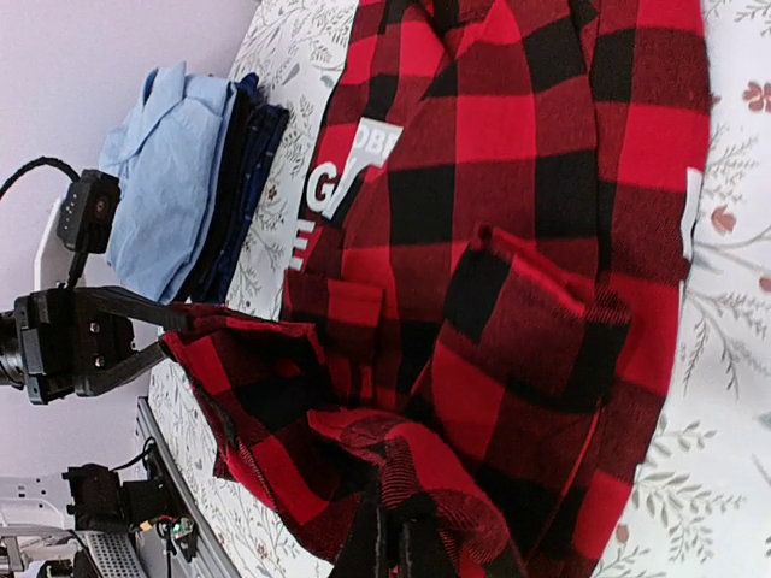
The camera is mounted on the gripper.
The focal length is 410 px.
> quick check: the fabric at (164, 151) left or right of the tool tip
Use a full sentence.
From the hand's current position, the fabric at (164, 151) is to the left.
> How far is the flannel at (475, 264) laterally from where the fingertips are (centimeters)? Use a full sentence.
Lining my fingers up with the flannel at (475, 264) takes a sideways move of 3.4 cm to the right.
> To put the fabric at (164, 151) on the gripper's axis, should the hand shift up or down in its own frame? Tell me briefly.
Shift up.
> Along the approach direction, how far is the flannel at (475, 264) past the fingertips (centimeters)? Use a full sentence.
To be level with the flannel at (475, 264), the gripper must still advance 8.6 cm.
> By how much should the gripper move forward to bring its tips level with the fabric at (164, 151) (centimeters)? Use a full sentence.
The approach depth from the fingertips to the fabric at (164, 151) is about 29.4 cm.
